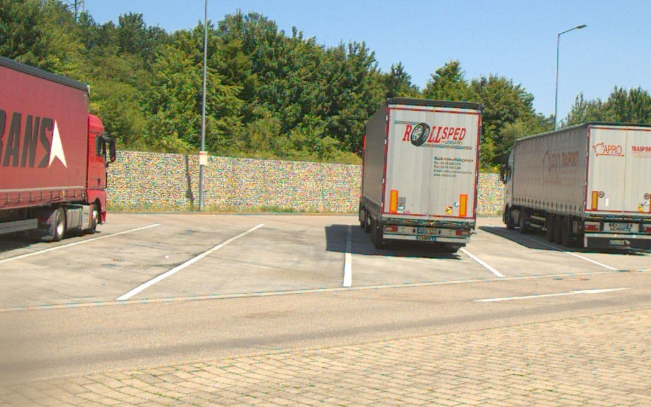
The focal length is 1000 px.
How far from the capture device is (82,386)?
734cm

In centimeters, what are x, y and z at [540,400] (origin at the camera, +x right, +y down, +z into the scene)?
(161, 140, 741)

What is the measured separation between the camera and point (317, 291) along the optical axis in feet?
58.3

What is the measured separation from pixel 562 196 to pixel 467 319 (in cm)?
2300

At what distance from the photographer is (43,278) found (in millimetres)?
18103

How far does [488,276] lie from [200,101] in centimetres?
3316

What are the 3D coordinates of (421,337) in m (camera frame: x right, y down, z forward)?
(0.98, 1.30, 10.16)

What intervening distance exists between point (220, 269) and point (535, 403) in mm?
14273

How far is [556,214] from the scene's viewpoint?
36.7m

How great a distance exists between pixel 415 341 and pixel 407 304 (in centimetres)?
547

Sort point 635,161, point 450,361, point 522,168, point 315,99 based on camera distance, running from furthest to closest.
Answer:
1. point 315,99
2. point 522,168
3. point 635,161
4. point 450,361

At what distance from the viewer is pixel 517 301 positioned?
626 inches

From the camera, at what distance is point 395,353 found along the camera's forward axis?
9.33 m

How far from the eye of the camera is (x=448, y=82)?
6971 centimetres

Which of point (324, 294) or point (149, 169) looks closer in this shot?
point (324, 294)

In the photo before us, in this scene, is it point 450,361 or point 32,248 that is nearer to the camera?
point 450,361

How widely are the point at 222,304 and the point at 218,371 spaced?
22.9 ft

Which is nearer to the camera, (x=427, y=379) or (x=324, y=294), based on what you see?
(x=427, y=379)

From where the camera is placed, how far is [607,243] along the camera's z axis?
1261 inches

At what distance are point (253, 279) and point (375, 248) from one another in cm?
1035

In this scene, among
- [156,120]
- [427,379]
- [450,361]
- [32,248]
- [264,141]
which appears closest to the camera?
[427,379]

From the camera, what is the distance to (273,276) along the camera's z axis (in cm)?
2006

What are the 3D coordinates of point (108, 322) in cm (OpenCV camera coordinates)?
(-267, 140, 1249)
